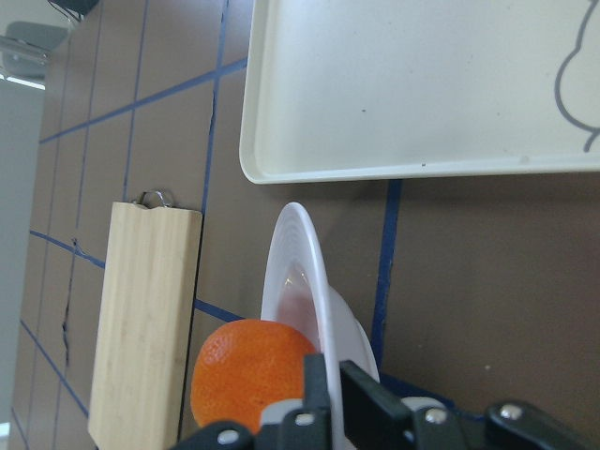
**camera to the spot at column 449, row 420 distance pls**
108 millimetres.

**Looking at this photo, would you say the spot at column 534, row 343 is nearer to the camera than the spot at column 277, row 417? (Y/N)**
N.

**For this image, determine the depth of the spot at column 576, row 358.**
187 millimetres.

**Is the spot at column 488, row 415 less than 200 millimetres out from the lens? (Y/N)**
Y.

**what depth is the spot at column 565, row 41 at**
199 millimetres.

